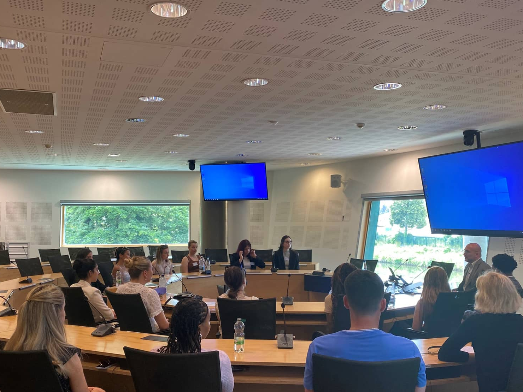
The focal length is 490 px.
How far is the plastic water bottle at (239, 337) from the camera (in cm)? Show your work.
Endpoints: (239, 318), (239, 352)
Physical span ≈ 24.0 cm
Apparent span = 352 − 318 = 34 px
Depth = focal length × physical span / apparent span = 490 × 24.0 / 34 = 345.9 cm
